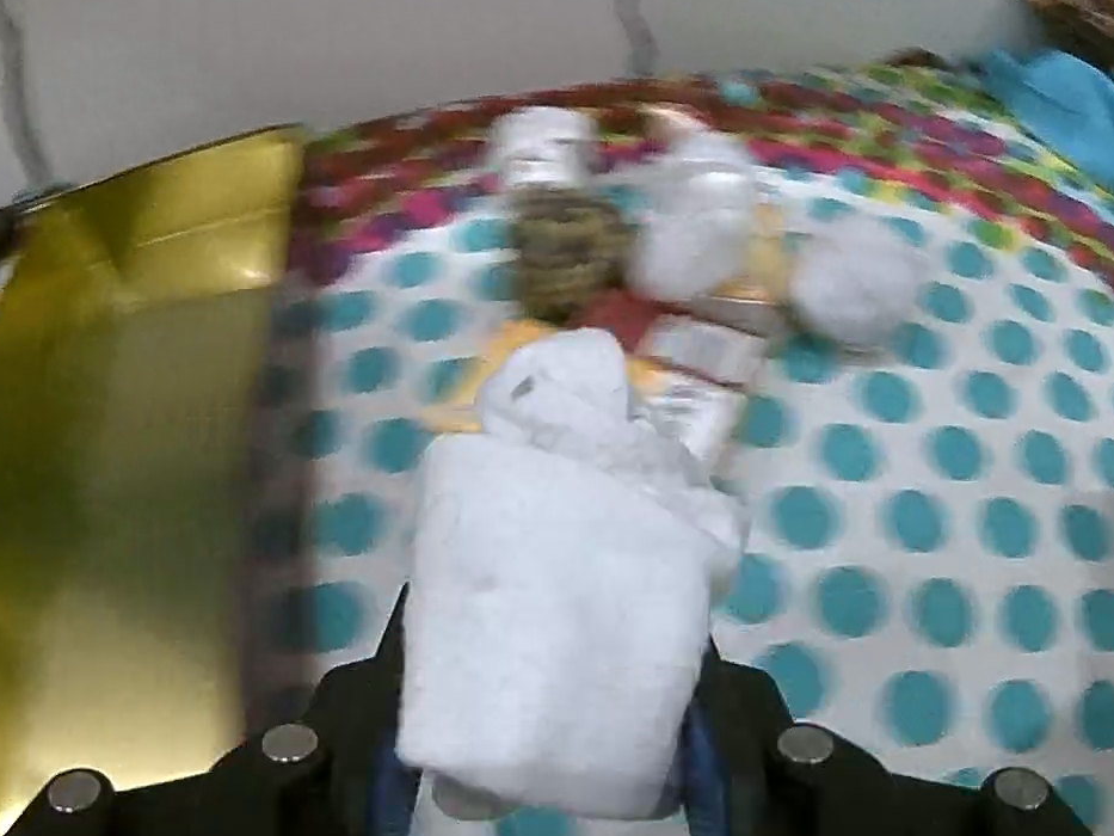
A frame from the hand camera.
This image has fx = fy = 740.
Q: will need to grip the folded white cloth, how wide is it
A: 4.1 cm
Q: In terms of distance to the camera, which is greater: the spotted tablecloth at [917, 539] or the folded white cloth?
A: the spotted tablecloth
